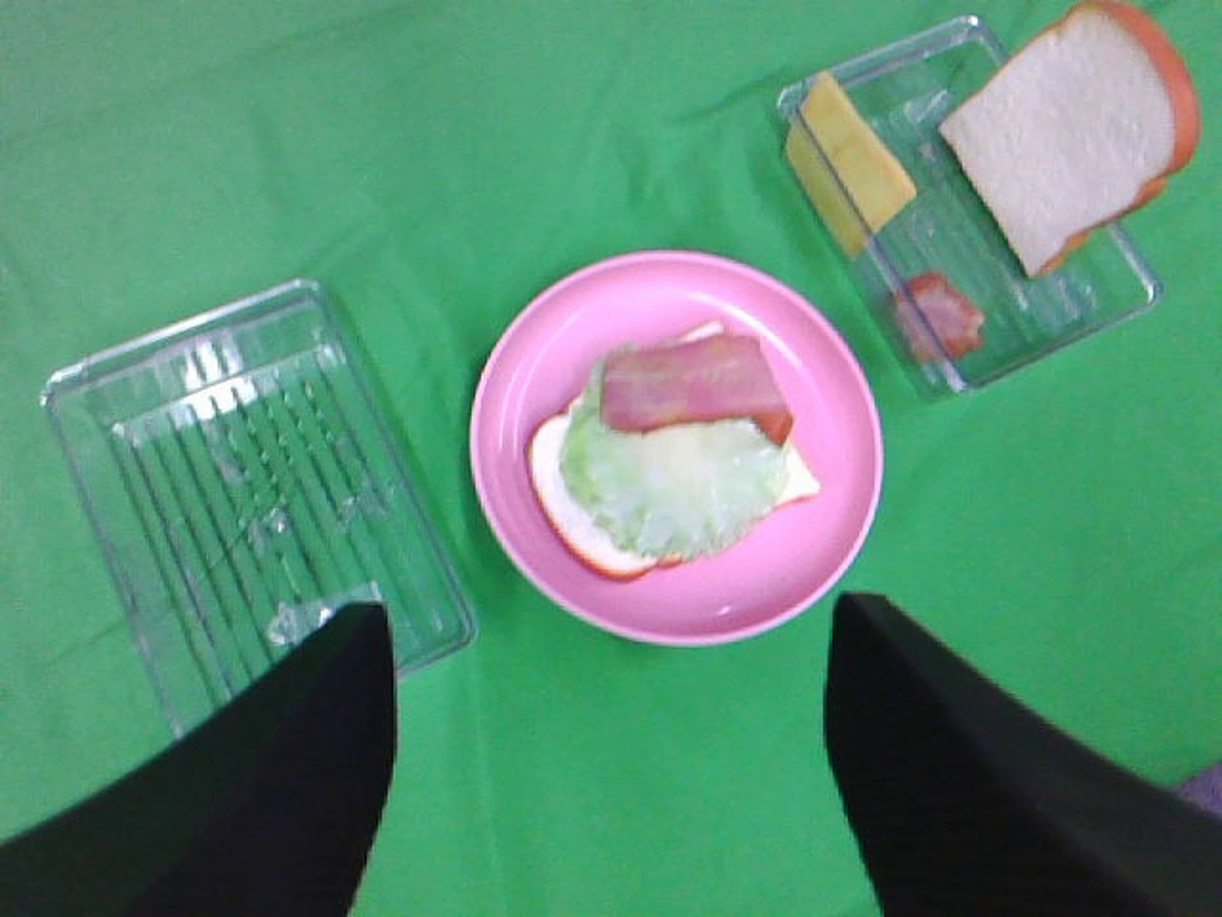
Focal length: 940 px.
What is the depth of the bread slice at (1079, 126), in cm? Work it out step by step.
Physical span ≈ 13.1 cm
Endpoints: (981, 196), (1179, 55)
Span in pixels = √((1179 - 981)² + (196 - 55)²) = 243 px
Depth = focal length × physical span / span in pixels = 940 × 13.1 / 243 = 50.7 cm
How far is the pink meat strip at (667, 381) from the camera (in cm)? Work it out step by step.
Physical span ≈ 8.8 cm
Endpoints: (603, 377), (778, 390)
Span in pixels = √((778 - 603)² + (390 - 377)²) = 175 px
Depth = focal length × physical span / span in pixels = 940 × 8.8 / 175 = 47.3 cm
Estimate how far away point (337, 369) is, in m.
0.50
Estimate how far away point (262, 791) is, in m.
0.08
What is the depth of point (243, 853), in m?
0.07
